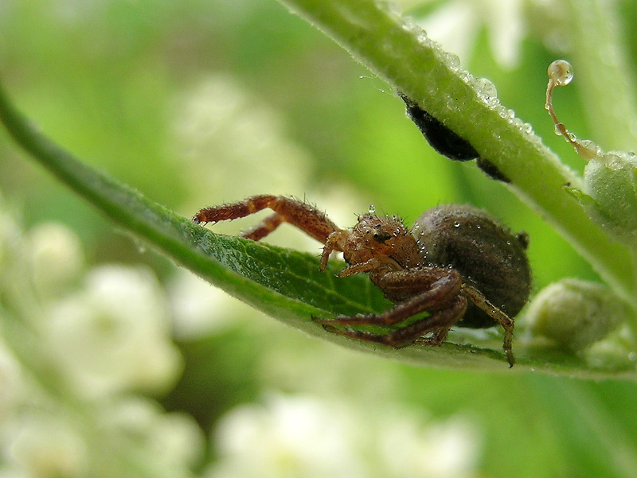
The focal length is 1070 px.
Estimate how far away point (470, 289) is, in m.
0.033
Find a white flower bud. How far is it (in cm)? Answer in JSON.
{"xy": [576, 312], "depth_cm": 2.9}
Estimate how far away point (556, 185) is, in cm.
2.7
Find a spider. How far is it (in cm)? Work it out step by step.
Location: (412, 266)
Endpoints: (197, 213), (527, 297)
Apparent size = √((527 − 197)² + (297 − 213)²) = 341 px
True size ≈ 1.1 cm
Depth = focal length × true size ÷ apparent size = 1070 × 1.1 ÷ 341 = 3.5 cm
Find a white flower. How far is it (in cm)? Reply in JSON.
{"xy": [115, 334], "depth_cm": 4.2}
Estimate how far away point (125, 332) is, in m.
0.042
